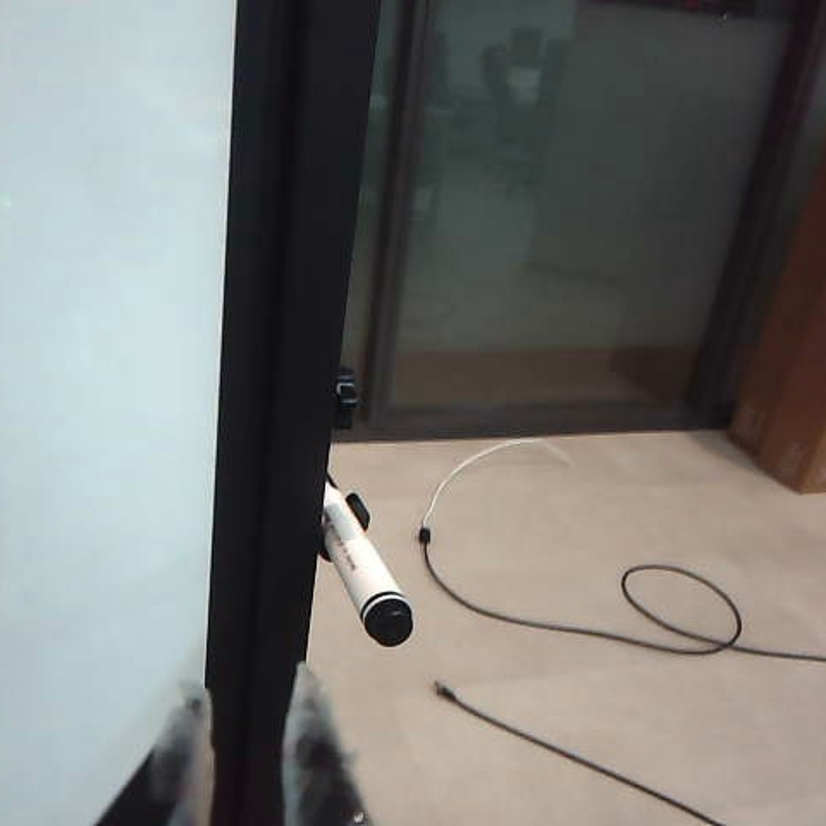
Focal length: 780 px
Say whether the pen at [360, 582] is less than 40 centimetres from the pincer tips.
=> yes
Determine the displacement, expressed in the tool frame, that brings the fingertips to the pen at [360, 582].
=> right: 1.8 centimetres; down: 9.4 centimetres; forward: 12.1 centimetres
